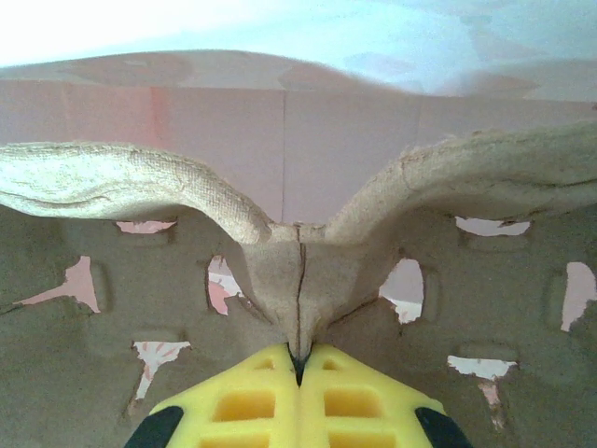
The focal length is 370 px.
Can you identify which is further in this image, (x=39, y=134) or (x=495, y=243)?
(x=39, y=134)

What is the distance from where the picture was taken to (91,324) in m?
0.12

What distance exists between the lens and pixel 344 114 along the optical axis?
0.18 meters

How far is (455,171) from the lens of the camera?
0.07m

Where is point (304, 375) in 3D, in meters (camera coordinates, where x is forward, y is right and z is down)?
(0.075, 0.001, 0.030)

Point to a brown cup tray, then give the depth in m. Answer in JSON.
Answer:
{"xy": [141, 309], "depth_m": 0.123}

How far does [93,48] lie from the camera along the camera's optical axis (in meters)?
0.18

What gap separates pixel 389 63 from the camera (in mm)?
158

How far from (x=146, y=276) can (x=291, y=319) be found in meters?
0.06

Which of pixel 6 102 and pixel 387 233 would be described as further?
pixel 6 102

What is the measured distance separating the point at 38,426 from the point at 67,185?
75mm

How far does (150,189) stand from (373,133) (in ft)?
0.40

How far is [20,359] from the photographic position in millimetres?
106

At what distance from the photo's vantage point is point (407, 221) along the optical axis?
0.11m

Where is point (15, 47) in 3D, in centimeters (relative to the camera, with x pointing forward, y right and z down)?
(19.8, -15.4, -9.8)

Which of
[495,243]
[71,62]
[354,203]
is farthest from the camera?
[71,62]

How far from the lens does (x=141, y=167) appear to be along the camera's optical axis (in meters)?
0.08

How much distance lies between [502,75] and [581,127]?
0.09 metres
